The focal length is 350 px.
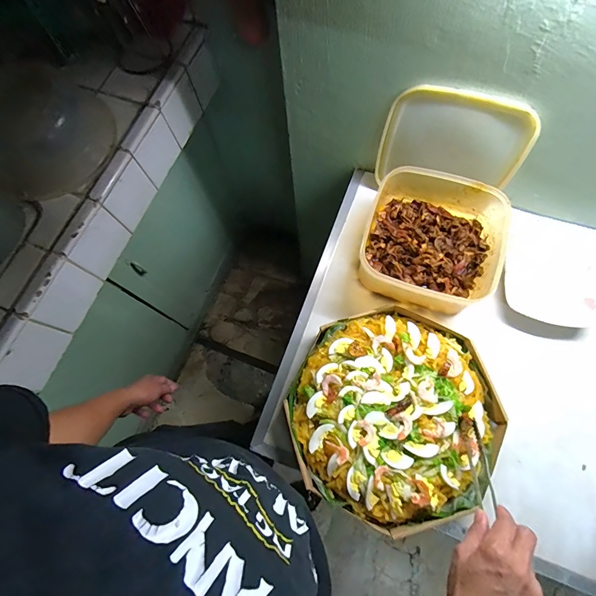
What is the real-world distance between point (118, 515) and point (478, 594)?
346 mm

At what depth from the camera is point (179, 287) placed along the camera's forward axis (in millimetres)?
1119

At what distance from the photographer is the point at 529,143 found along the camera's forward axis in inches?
20.22

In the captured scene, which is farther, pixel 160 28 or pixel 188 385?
pixel 188 385

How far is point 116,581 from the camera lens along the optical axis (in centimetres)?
17.7

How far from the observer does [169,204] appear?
2.938 feet

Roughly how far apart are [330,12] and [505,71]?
23.6cm

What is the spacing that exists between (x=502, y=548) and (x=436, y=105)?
55.8cm

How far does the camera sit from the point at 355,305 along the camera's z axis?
61.9 cm

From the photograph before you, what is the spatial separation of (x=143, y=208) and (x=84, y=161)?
12.6cm

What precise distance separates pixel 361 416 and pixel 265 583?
311 millimetres

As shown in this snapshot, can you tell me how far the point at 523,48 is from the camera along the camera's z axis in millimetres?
415

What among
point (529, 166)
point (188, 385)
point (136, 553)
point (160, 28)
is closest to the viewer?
point (136, 553)

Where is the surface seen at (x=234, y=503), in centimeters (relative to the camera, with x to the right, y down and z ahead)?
(-4.8, 15.7, 26.6)

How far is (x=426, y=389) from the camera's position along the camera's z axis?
51.9 cm

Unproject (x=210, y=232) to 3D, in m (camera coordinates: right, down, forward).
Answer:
(-0.286, -0.213, 1.138)

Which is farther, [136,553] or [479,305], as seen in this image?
[479,305]

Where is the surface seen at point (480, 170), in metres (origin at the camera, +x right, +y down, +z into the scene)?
(0.301, -0.210, 0.575)

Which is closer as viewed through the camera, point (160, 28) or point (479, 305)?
point (479, 305)

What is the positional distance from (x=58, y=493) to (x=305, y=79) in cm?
59.4

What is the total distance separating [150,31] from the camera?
67.2cm

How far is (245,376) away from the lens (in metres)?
1.292

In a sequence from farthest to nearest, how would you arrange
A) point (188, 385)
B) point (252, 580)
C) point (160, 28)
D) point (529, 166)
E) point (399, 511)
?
point (188, 385), point (160, 28), point (529, 166), point (399, 511), point (252, 580)
